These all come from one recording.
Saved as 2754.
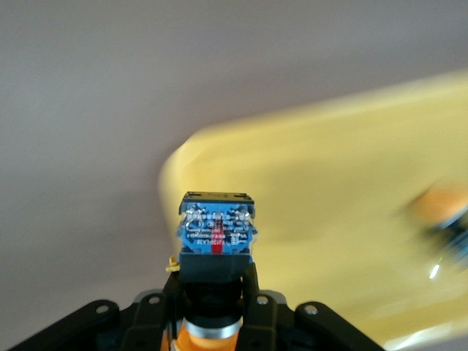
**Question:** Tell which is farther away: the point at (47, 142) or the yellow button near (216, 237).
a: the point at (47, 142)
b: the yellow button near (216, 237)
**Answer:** a: the point at (47, 142)

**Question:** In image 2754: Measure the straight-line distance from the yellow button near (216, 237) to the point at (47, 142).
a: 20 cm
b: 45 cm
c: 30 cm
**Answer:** a: 20 cm

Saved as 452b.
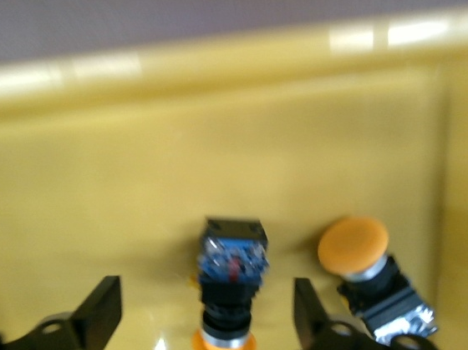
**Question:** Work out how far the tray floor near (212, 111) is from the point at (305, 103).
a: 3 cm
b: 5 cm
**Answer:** b: 5 cm

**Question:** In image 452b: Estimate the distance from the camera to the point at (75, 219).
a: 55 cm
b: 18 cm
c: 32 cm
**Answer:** b: 18 cm

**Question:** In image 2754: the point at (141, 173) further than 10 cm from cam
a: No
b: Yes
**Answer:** b: Yes

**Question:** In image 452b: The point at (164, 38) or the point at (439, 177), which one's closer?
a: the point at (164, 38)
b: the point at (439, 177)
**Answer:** a: the point at (164, 38)

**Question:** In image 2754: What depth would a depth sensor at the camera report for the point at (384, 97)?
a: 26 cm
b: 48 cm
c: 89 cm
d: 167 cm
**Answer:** a: 26 cm

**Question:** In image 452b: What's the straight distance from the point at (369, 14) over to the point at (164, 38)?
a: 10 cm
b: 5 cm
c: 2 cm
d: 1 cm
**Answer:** a: 10 cm

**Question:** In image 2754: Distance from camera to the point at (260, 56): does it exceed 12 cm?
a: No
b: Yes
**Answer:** b: Yes

